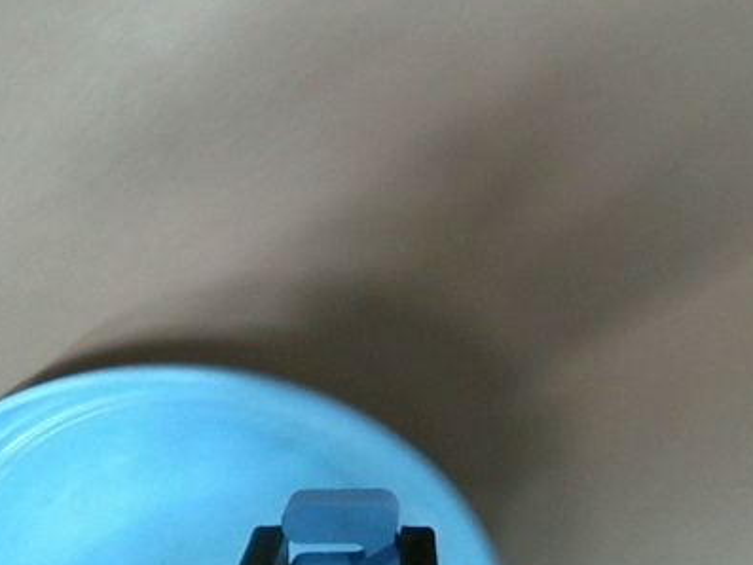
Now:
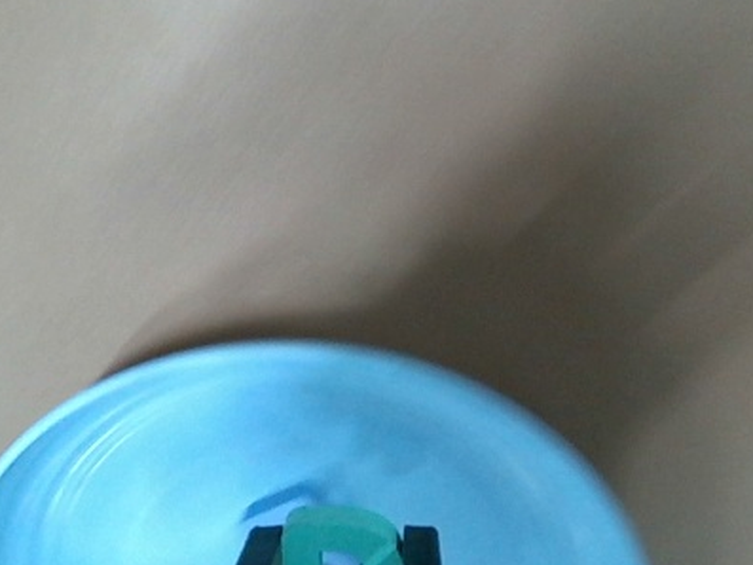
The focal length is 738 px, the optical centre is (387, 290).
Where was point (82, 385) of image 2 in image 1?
[9, 390]
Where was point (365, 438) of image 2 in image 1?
[273, 461]
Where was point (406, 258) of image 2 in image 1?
[328, 303]
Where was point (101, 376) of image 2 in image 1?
[27, 383]
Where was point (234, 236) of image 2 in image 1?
[170, 266]
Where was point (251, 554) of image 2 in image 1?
on the gripper
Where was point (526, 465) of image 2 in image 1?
[416, 496]
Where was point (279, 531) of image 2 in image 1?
on the gripper
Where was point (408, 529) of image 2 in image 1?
on the gripper
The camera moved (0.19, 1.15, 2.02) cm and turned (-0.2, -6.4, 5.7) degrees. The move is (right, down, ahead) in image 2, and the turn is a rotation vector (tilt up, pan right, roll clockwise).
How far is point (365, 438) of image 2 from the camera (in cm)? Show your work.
Match in image 1: (273, 461)
Lens distortion: small
With the camera's turn undone = (273, 461) rotated by (0.2, 6.4, -5.7) degrees = (373, 463)
Shift in y = 463 - 438 = 25 px
Pixels from centre = 463 - 290 = 173 px
Depth = (focal length · move down - pixels from centre · move ahead) / shift = (738 · 1.15 - 173 · 2.02) / 25 = (848.7 - 349.46) / 25 = 499.24 / 25 = 20.0 cm
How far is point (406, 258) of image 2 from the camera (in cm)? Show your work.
Match in image 1: (328, 303)
Lens distortion: small
With the camera's turn undone = (328, 303) rotated by (0.2, 6.4, -5.7) degrees = (412, 302)
Shift in y = 302 - 258 = 44 px
Pixels from centre = 302 - 290 = 12 px
Depth = (focal length · move down - pixels from centre · move ahead) / shift = (738 · 1.15 - 12 · 2.02) / 44 = (848.7 - 24.24) / 44 = 824.46 / 44 = 18.7 cm
